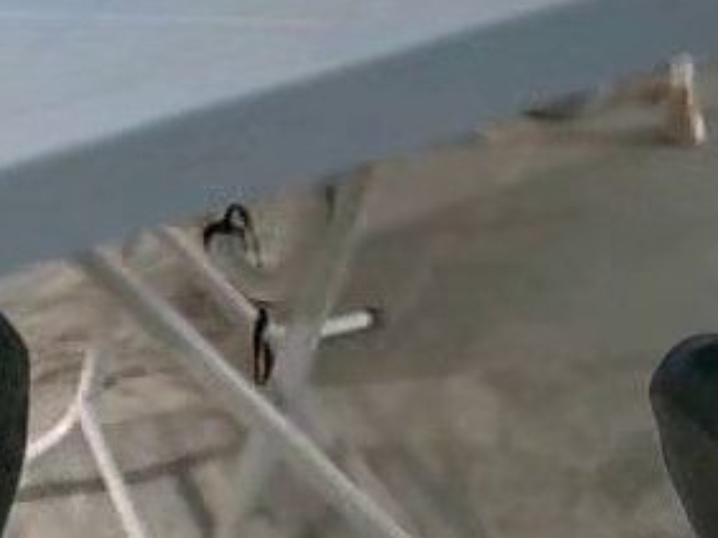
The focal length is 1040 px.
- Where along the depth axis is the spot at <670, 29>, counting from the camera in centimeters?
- 39.9cm.
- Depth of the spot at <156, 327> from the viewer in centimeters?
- 63.5cm.
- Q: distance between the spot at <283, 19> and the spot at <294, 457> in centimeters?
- 43.5cm.
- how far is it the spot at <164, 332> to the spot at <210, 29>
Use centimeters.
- 31.0cm.
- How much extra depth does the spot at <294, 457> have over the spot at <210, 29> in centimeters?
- 37.6cm.
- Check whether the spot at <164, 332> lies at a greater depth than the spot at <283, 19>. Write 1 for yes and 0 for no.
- 1
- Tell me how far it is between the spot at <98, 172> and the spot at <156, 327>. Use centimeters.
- 32.5cm.
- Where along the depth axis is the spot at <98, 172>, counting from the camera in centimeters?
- 32.0cm.
